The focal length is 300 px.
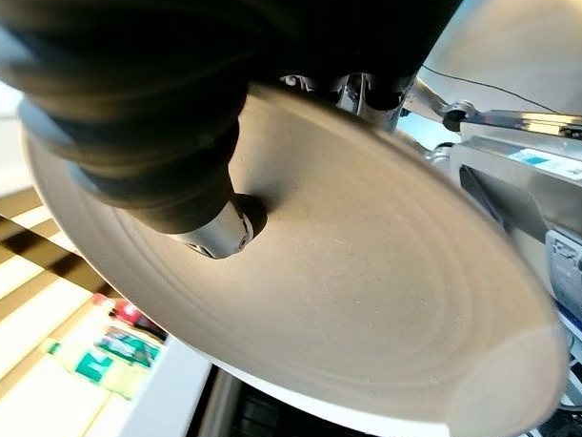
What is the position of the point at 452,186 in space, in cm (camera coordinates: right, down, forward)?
(3.8, -0.7, 7.3)

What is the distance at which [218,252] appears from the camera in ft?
0.352

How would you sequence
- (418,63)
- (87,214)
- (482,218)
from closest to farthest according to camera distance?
(482,218) < (418,63) < (87,214)

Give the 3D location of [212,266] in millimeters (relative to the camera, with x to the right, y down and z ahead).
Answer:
(-47, 29, 177)

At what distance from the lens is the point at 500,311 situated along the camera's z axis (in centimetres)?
10.1

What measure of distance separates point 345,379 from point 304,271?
99mm

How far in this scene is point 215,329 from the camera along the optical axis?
0.217 m

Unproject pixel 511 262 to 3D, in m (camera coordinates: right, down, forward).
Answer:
(0.058, 0.012, 0.082)

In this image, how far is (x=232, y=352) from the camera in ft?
0.734

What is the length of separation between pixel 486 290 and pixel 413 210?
0.134 feet

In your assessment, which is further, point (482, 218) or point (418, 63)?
point (418, 63)

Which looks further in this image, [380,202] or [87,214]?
[87,214]

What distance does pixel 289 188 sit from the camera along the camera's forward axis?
0.116m

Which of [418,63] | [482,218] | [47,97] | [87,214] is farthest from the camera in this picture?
[87,214]

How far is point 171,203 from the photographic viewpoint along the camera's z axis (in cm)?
6.9

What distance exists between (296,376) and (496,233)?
185 millimetres

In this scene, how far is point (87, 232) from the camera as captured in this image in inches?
6.54

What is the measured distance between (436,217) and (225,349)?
19.5 centimetres

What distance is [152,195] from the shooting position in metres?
0.065

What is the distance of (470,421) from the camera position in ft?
0.512

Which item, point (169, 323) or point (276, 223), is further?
point (169, 323)

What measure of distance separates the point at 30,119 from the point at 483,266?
0.366ft

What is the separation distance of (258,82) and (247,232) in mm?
60
